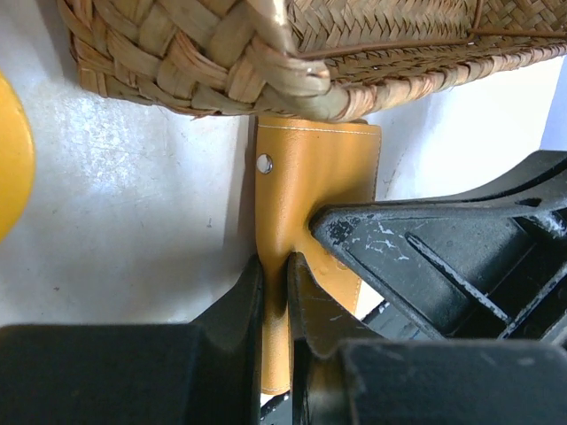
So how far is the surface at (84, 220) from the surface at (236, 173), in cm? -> 5.2
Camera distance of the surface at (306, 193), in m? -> 0.146
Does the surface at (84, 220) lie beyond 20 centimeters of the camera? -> nope
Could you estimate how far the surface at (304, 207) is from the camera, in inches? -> 5.8
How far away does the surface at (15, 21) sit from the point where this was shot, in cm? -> 7.5
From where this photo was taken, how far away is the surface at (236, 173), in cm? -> 13.2
